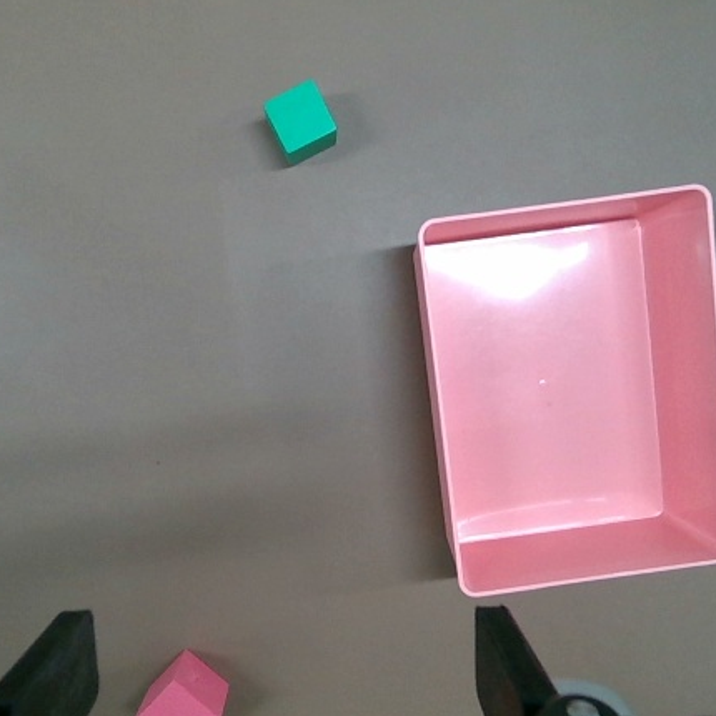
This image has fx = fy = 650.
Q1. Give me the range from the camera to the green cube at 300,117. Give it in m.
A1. About 0.564 metres.

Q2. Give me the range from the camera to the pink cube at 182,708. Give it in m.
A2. About 0.597 metres.

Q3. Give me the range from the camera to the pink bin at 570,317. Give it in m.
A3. About 0.630 metres.

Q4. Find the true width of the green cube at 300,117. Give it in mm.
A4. 48 millimetres, roughly.

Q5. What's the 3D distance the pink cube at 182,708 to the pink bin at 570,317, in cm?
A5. My estimate is 52.5 centimetres.

